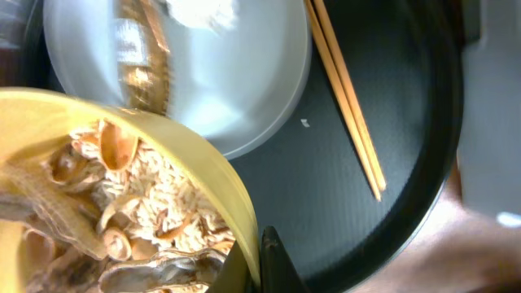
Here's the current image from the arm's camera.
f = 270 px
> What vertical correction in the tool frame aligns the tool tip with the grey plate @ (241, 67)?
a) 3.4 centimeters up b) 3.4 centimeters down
a
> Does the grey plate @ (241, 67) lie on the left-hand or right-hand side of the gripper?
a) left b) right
a
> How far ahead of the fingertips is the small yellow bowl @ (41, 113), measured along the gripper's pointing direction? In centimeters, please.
2.0 centimeters
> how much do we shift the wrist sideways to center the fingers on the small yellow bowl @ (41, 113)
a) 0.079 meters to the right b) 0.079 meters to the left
b
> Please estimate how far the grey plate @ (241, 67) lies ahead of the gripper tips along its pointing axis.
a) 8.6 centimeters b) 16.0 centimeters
b
